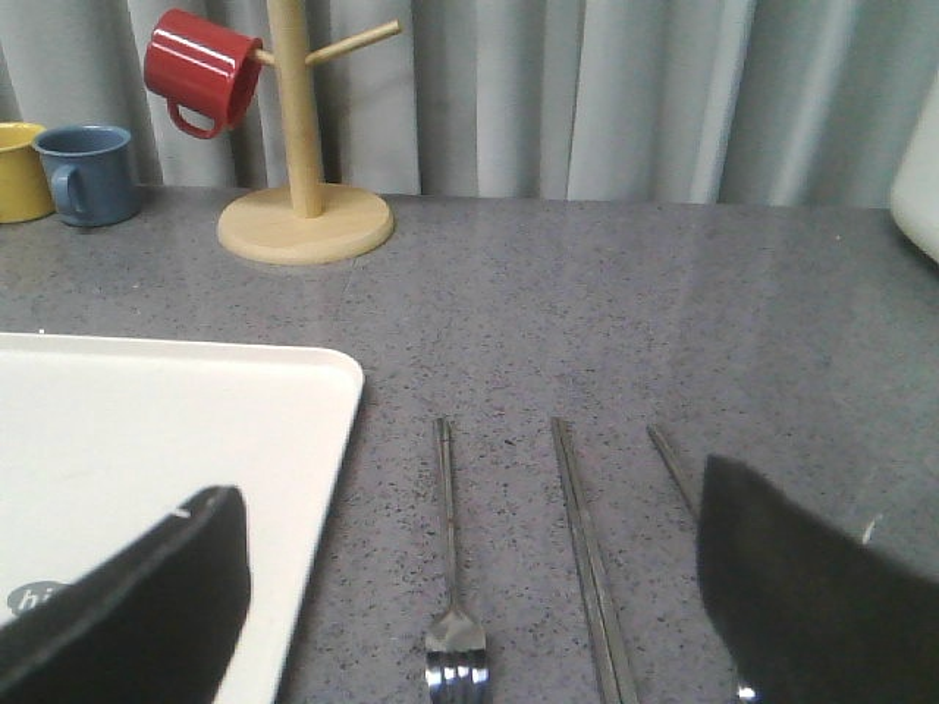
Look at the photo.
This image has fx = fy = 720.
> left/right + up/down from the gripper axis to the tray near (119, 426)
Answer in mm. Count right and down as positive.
(-196, 118)
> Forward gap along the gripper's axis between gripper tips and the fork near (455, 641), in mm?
136
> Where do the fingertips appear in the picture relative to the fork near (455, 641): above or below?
Above
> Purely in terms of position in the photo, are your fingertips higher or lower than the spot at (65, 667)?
Higher
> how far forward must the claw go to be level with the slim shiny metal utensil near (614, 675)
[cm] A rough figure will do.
13
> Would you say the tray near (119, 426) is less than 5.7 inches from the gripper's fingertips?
No
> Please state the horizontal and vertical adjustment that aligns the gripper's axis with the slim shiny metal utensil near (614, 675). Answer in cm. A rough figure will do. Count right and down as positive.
(6, 16)
